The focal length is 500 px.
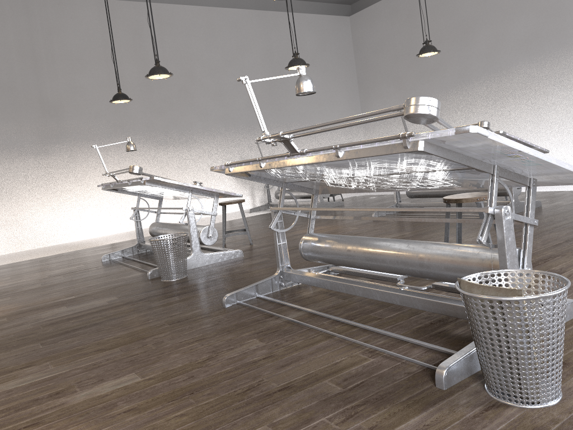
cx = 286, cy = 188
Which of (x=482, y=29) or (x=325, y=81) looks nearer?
(x=482, y=29)

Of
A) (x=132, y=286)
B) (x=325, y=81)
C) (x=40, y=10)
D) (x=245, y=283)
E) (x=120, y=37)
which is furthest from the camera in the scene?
(x=325, y=81)

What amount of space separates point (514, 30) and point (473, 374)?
8.83m

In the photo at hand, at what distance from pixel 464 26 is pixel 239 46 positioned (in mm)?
4677

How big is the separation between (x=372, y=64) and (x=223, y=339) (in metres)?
10.6

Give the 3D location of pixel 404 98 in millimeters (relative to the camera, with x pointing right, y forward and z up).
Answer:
(2738, 11463, 2087)

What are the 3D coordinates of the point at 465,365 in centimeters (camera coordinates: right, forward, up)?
(66, 182, -65)

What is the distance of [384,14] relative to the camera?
11613mm

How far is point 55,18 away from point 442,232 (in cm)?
766

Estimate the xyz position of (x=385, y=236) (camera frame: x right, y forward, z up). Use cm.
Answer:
(101, 504, -48)

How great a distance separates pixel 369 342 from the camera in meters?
2.28

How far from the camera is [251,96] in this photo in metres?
2.52

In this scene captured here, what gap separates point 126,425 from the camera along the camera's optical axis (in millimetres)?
1800

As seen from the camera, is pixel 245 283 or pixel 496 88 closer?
pixel 245 283

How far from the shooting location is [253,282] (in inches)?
149

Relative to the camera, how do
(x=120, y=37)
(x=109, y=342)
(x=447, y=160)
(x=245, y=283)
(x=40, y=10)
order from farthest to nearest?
(x=120, y=37)
(x=40, y=10)
(x=245, y=283)
(x=109, y=342)
(x=447, y=160)

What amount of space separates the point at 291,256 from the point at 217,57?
693 cm

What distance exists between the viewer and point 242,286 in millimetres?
3699

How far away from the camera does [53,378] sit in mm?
2369

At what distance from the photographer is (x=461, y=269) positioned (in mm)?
2330

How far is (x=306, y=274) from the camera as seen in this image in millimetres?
3225

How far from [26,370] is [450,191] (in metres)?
5.06

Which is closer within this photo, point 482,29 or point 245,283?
point 245,283
